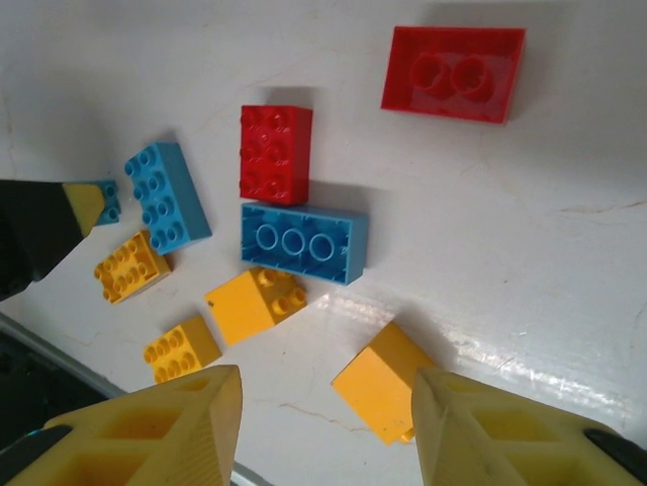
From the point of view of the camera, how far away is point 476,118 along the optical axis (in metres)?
0.147

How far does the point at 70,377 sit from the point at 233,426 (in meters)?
0.359

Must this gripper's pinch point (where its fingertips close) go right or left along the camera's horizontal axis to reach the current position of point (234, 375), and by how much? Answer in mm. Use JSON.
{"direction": "left", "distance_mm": 20}

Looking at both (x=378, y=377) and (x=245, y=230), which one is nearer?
(x=378, y=377)

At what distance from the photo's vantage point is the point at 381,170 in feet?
0.628

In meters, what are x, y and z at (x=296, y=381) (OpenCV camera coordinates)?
(-0.015, 0.083, 0.240)

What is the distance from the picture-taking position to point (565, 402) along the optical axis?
17.0cm

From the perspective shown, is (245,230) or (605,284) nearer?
(605,284)

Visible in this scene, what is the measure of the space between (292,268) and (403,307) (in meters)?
0.059

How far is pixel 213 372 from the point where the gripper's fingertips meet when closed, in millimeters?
27

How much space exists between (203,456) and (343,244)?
0.132 m

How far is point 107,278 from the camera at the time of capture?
0.921 ft

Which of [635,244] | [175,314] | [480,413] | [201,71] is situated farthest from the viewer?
[175,314]

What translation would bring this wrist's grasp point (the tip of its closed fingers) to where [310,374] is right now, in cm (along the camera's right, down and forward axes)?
(-0.8, 4.4, 14.0)

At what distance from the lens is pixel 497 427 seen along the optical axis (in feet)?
0.235

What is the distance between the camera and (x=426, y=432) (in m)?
0.082

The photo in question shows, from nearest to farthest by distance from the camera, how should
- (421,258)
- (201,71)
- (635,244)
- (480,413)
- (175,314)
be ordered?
(480,413), (635,244), (421,258), (201,71), (175,314)

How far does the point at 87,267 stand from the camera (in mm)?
326

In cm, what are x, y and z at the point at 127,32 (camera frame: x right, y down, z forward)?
(-12.6, -13.7, 25.6)

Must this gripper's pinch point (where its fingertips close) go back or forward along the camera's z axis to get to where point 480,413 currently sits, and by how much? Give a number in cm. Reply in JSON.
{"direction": "back", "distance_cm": 2.4}

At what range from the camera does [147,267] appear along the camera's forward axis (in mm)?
255

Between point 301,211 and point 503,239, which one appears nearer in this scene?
point 503,239

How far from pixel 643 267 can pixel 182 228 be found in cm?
22.4

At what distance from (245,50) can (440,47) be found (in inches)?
4.47

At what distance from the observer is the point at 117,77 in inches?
10.55

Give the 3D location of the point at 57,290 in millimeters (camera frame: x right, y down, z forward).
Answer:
(-238, 42, 355)

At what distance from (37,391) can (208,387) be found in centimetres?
38.9
